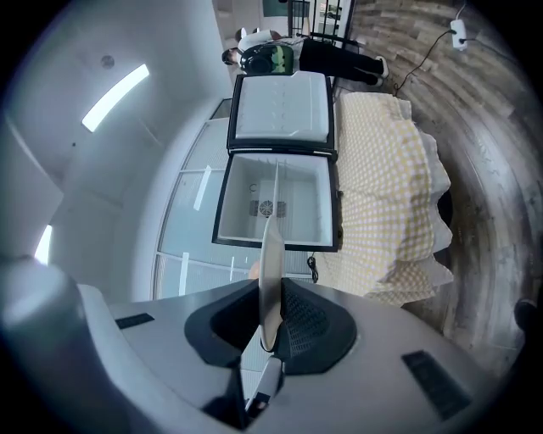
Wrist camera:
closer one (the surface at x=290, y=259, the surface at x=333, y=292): the surface at x=333, y=292
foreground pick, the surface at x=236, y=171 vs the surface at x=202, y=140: the surface at x=236, y=171
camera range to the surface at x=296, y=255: 115.9 cm
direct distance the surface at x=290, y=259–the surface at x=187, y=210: 127.2 cm
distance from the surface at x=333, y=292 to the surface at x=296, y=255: 114.6 cm
